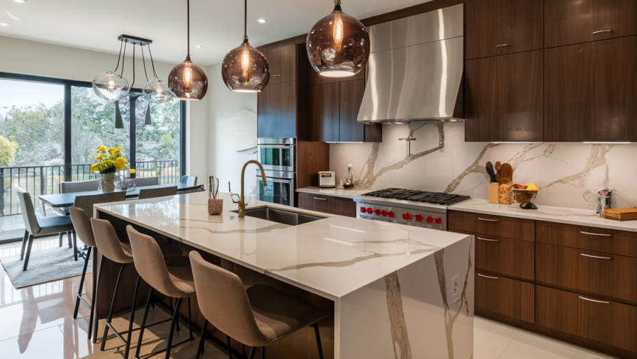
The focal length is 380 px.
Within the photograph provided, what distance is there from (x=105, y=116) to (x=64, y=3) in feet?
8.02

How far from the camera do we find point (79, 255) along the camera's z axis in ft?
15.1

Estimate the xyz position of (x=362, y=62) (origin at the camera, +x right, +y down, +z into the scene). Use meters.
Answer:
(0.20, -0.53, 1.71)

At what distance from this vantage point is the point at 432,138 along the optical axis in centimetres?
376

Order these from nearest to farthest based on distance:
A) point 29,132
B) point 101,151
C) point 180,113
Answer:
point 101,151, point 29,132, point 180,113

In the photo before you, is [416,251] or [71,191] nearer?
[416,251]

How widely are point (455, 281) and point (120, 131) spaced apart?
5.72m

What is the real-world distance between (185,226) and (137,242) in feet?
0.96

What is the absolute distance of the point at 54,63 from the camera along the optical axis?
5205 mm

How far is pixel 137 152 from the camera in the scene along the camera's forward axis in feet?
20.1

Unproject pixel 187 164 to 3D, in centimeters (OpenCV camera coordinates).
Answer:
(-224, -26, 663)

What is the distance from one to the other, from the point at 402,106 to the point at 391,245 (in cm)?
204

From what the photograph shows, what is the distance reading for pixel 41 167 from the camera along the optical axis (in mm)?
5344

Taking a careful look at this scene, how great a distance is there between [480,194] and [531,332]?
1.20m

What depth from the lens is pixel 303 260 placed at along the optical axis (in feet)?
4.96

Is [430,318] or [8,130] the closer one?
[430,318]

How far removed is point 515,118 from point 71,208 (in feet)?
10.9

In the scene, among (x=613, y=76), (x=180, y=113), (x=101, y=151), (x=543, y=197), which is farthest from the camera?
(x=180, y=113)

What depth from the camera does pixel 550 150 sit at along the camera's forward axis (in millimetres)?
3047

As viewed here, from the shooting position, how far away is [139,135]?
20.1 ft

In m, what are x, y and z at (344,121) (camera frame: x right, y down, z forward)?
(0.28, -0.62, 4.11)

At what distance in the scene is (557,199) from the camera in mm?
3028

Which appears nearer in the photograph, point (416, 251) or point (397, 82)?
point (416, 251)
